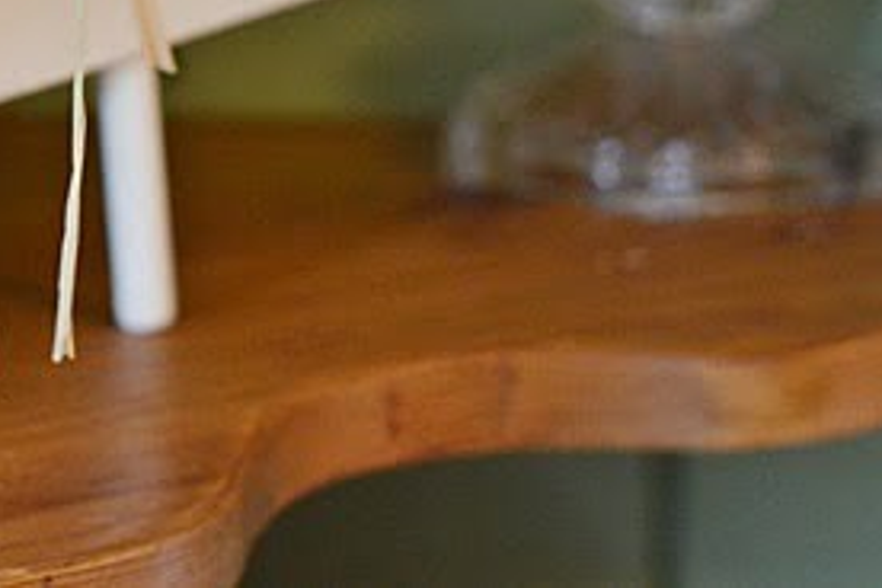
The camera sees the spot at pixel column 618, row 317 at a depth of one hundred eighteen centimetres.
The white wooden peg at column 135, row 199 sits one hundred fifteen centimetres from the camera.
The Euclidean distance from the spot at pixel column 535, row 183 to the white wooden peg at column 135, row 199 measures sixteen centimetres.
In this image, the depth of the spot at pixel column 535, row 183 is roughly one hundred twenty-eight centimetres.
